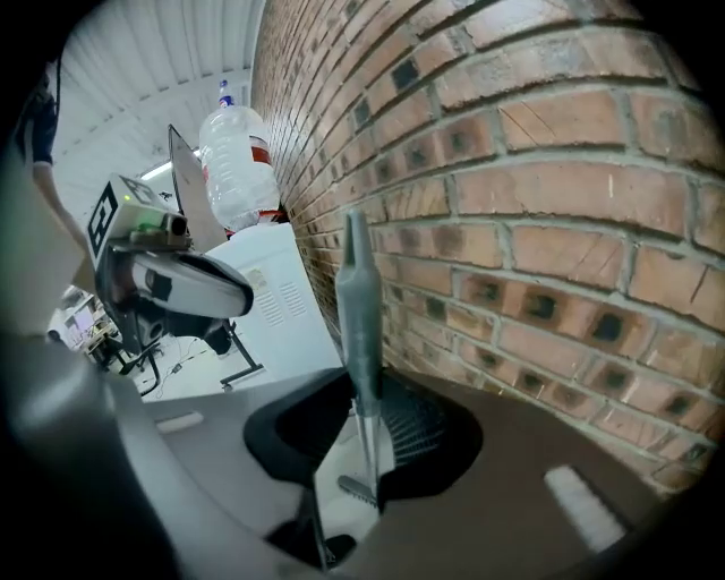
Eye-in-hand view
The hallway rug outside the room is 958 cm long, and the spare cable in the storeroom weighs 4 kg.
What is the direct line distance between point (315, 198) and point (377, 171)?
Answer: roughly 35 cm
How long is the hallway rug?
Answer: 958 cm
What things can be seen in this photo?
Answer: There is a brick wall, a big clear water bottle on a white cabinet, a grey tapered object upright in the middle, a device with a green light, and part of a person at the left.
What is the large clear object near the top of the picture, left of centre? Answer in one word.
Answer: Bottle
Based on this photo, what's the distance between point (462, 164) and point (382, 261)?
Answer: roughly 23 cm
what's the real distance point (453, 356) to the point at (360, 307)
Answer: roughly 27 cm
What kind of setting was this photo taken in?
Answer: It was taken indoors, right beside a brick wall.
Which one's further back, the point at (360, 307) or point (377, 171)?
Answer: point (377, 171)
